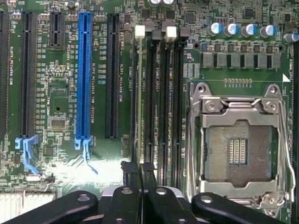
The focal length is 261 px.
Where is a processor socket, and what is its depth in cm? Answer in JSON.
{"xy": [239, 140], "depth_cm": 19.5}
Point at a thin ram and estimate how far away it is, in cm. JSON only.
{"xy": [134, 103], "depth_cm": 19.4}
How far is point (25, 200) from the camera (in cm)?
18.4
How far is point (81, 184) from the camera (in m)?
0.192
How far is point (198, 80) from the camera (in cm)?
19.7
